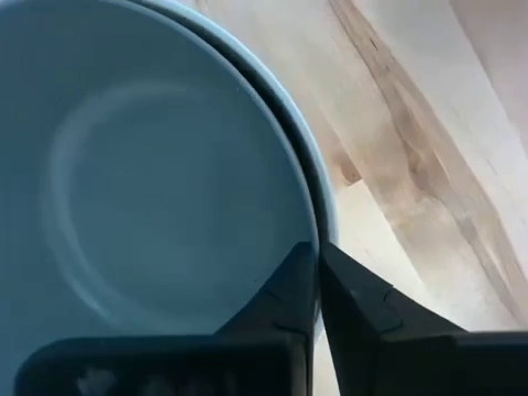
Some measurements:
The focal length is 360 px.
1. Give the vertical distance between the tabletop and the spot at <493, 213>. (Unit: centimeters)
0.0 cm
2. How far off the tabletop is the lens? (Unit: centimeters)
22.1 cm
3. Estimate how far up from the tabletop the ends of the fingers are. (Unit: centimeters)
11.8 cm
